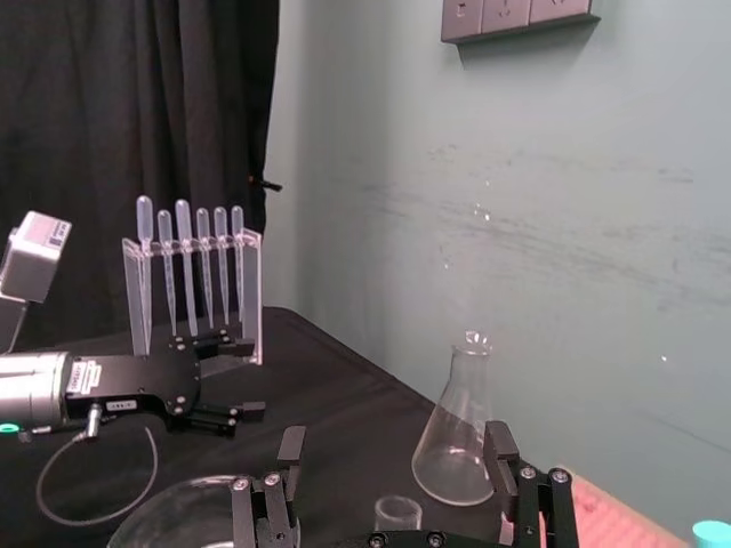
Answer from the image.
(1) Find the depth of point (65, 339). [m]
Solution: 1.114 metres
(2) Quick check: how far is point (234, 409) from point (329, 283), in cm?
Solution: 89.8 centimetres
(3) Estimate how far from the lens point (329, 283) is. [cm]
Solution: 127.1 centimetres
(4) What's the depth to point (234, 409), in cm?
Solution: 37.9 centimetres
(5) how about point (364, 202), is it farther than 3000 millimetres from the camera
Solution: No
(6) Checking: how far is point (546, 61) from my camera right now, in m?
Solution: 0.691 metres
